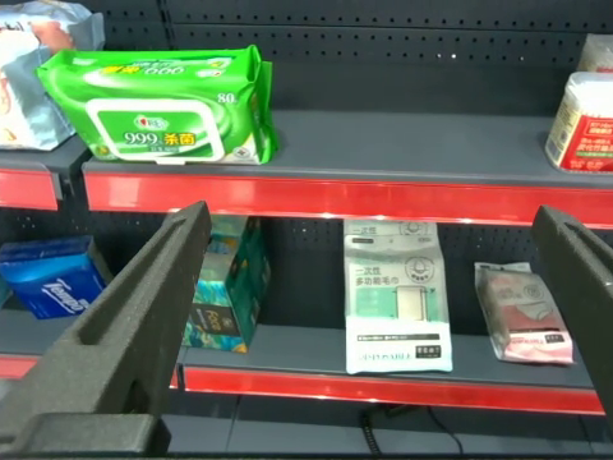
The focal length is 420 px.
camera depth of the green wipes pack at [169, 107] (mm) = 369
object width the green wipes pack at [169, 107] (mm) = 104
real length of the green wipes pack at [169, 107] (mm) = 185
